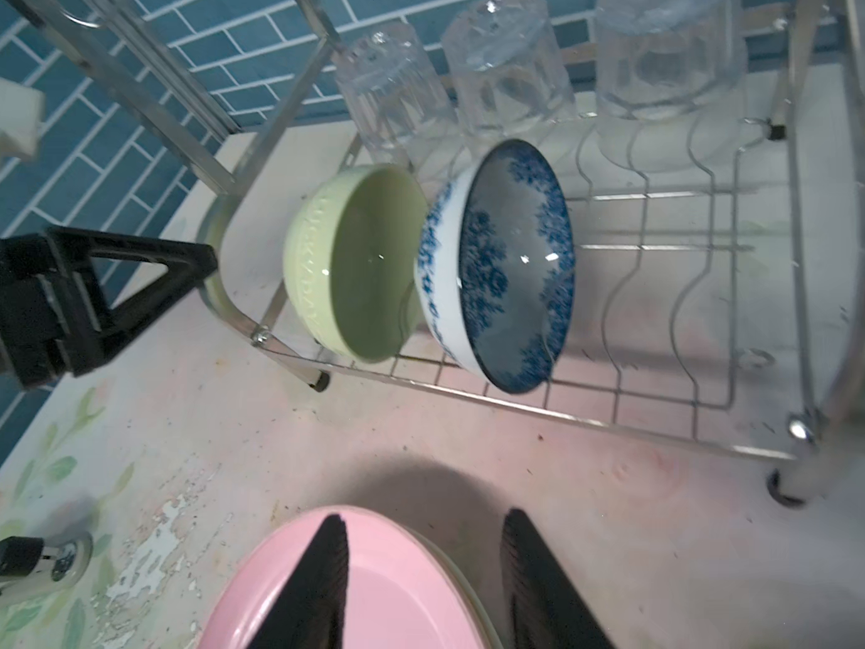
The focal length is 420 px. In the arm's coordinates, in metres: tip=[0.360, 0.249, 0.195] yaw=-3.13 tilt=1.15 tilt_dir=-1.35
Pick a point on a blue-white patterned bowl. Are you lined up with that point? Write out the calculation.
Blue-white patterned bowl: at (497, 247)
Spot straight below the gripper: (558, 586)
Gap right in the picture ≈ 0.008 m, ignoring height (the point only appears left of the landing spot because of the viewpoint)
Gap up in the picture ≈ 0.161 m
Picture right, in the arm's axes = (cos(yaw), sin(yaw)) = (cos(-3.13), sin(-3.13)) = (-1.000, -0.012)
Picture up, in the arm's axes = (-sin(yaw), cos(yaw)) = (0.012, -1.000)
Move = gap right · picture right + gap up · picture up = 0.008 · (-1.000, -0.012) + 0.161 · (0.012, -1.000) = (-0.006, -0.161) m
Target = tip + move = (0.360, 0.249) + (-0.006, -0.161) = (0.354, 0.088) m
Distance to move = √((-0.006)² + (-0.161)²) = 0.161 m
Lined up (within 0.02 m)? 0.161 ≥ 0.02, so no
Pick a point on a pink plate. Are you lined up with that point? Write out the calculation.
Pink plate: at (405, 606)
Spot straight below the gripper: (558, 586)
Gap right in the picture ≈ -0.080 m
Gap up in the picture ≈ -0.008 m
Picture right, in the arm's axes = (cos(yaw), sin(yaw)) = (cos(-3.13), sin(-3.13)) = (-1.000, -0.012)
Picture up, in the arm's axes = (-sin(yaw), cos(yaw)) = (0.012, -1.000)
Move = gap right · picture right + gap up · picture up = -0.080 · (-1.000, -0.012) + (-0.008) · (0.012, -1.000) = (0.080, 0.009) m
Target = tip + move = (0.360, 0.249) + (0.080, 0.009) = (0.440, 0.258) m
Distance to move = √(0.080² + 0.009²) = 0.081 m
Lined up (within 0.02 m)? 0.081 ≥ 0.02, so no
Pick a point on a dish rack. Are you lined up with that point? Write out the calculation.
Dish rack: at (685, 370)
Spot straight below the gripper: (558, 586)
Gap right in the picture ≈ 0.094 m
Gap up in the picture ≈ 0.097 m
Picture right, in the arm's axes = (cos(yaw), sin(yaw)) = (cos(-3.13), sin(-3.13)) = (-1.000, -0.012)
Picture up, in the arm's axes = (-sin(yaw), cos(yaw)) = (0.012, -1.000)
Move = gap right · picture right + gap up · picture up = 0.094 · (-1.000, -0.012) + 0.097 · (0.012, -1.000) = (-0.093, -0.098) m
Target = tip + move = (0.360, 0.249) + (-0.093, -0.098) = (0.267, 0.151) m
Distance to move = √((-0.093)² + (-0.098)²) = 0.135 m
Lined up (within 0.02 m)? 0.135 ≥ 0.02, so no
